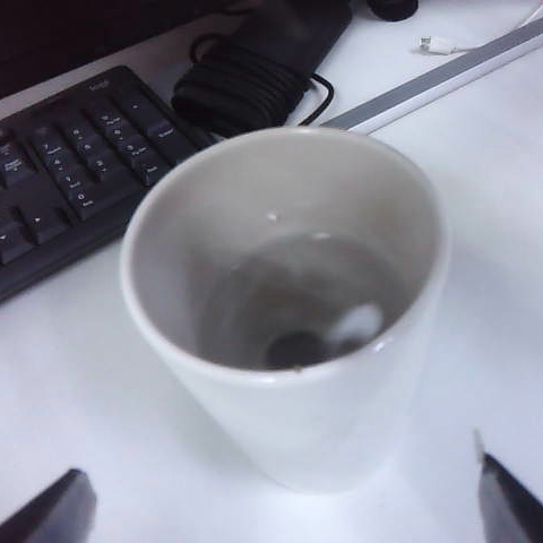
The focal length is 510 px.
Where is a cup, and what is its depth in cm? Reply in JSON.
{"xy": [284, 257], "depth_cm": 18.4}
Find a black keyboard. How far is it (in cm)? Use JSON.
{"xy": [55, 178], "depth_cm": 29.6}
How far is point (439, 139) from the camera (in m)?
0.332
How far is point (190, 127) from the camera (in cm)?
31.8
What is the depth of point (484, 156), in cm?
32.0
